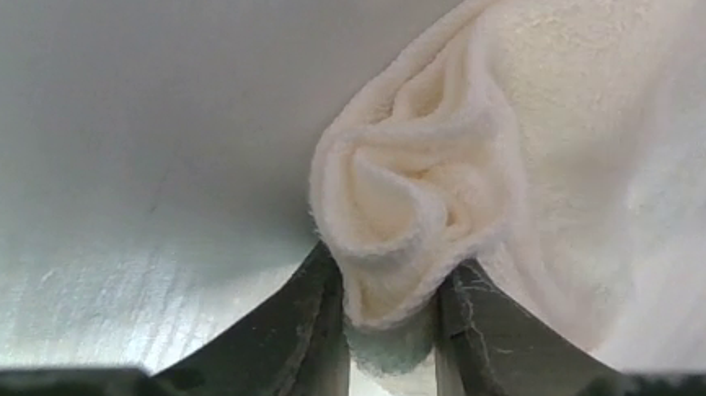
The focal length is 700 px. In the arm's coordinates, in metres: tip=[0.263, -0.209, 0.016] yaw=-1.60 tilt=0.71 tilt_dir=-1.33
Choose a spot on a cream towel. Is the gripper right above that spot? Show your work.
Cream towel: pixel (618, 77)
Spot straight below the gripper: (363, 217)
Gap right in the image ≈ 0.061 m
Gap up in the image ≈ 0.019 m
Image right, in the arm's axes = (cos(yaw), sin(yaw)) = (cos(-1.60), sin(-1.60)) = (-0.029, -1.000)
Image up, in the arm's axes = (-sin(yaw), cos(yaw)) = (1.000, -0.029)
Move = gap right × image right + gap up × image up = 0.061 × (-0.029, -1.000) + 0.019 × (1.000, -0.029) = (0.017, -0.062) m
Goal = tip + move = (0.263, -0.209) + (0.017, -0.062) = (0.280, -0.271) m
Distance to move = √(0.017² + (-0.062)²) = 0.064 m
Lined up (within 0.02 m)? 0.064 ≥ 0.02, so no
